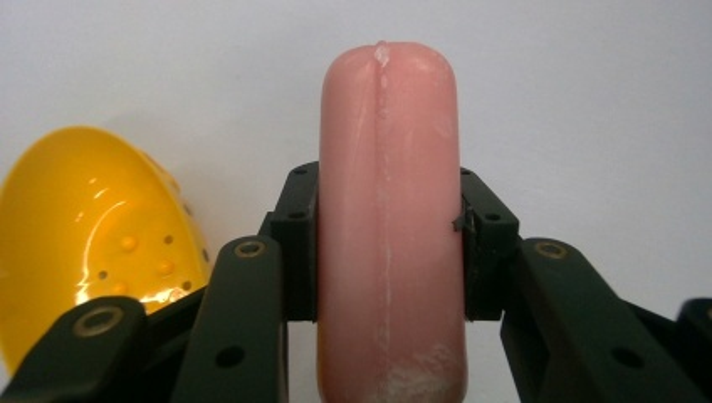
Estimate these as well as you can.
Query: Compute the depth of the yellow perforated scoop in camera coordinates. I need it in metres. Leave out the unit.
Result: 0.165
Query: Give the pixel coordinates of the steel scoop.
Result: not visible
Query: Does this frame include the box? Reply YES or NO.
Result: NO
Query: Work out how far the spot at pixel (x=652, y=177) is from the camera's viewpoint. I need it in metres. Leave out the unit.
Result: 0.219
